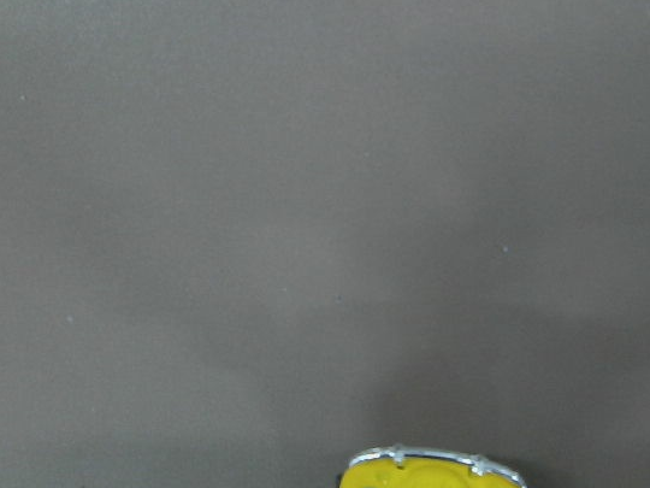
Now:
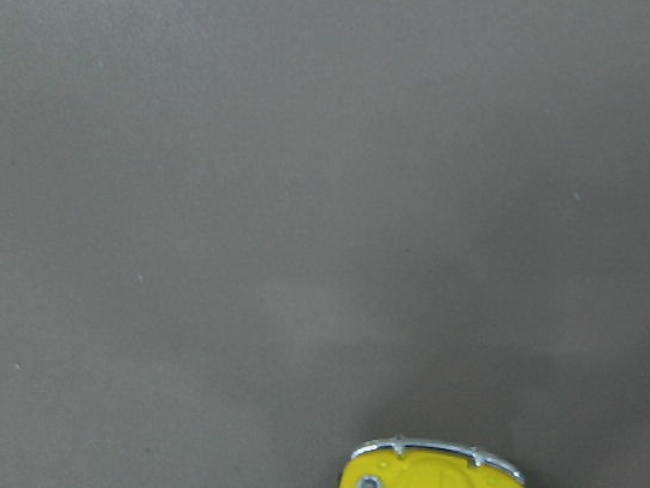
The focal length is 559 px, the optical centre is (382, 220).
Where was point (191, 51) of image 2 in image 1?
[119, 87]
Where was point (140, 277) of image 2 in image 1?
[70, 317]
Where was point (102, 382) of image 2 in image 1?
[34, 419]
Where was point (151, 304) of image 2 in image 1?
[81, 344]
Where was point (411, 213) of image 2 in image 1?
[344, 260]
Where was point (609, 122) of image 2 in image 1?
[540, 174]
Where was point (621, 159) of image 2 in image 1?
[550, 212]
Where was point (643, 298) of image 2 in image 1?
[564, 345]
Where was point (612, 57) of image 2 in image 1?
[546, 109]
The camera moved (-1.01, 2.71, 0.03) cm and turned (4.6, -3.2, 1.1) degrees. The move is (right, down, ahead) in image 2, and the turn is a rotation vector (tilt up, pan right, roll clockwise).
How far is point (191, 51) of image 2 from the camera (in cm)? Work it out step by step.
Same point in image 1: (119, 87)
Lens distortion: small
With the camera's turn undone = (119, 87) rotated by (-4.6, 3.2, -1.1) degrees = (158, 141)
Shift in y = 141 - 51 = 90 px
Pixels from centre = 141 - 220 = -79 px
Depth = (focal length · move down - pixels from centre · move ahead) / shift = (559 · 2.71 - (-79) · 0.03) / 90 = (1514.89 - (-2.37)) / 90 = 1517.26 / 90 = 16.9 cm
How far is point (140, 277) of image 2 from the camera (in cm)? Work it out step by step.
Same point in image 1: (70, 317)
Lens distortion: small
With the camera's turn undone = (70, 317) rotated by (-4.6, 3.2, -1.1) degrees = (107, 366)
Shift in y = 366 - 277 = 89 px
Pixels from centre = 366 - 220 = 146 px
Depth = (focal length · move down - pixels from centre · move ahead) / shift = (559 · 2.71 - 146 · 0.03) / 89 = (1514.89 - 4.38) / 89 = 1510.51 / 89 = 17.0 cm
